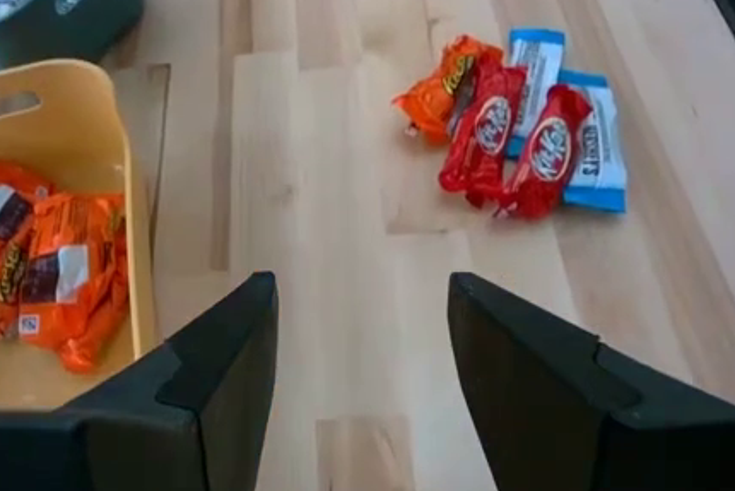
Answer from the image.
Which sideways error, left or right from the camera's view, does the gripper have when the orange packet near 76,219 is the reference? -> right
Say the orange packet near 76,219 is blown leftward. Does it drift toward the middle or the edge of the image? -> the edge
